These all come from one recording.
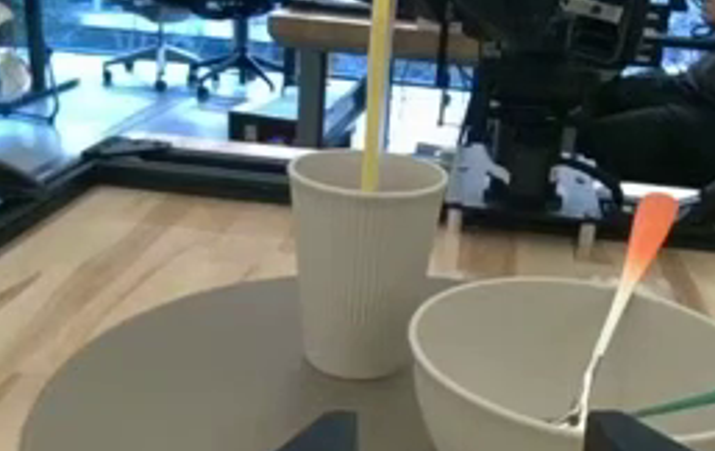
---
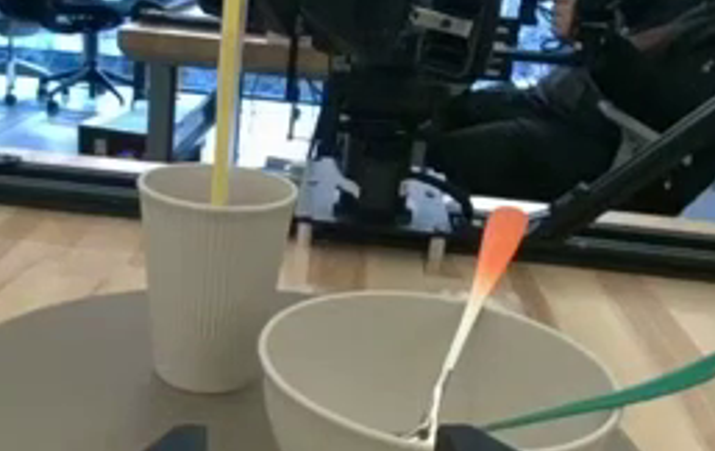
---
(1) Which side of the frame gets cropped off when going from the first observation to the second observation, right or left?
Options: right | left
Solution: left
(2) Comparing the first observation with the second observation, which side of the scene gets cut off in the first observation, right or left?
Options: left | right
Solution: right
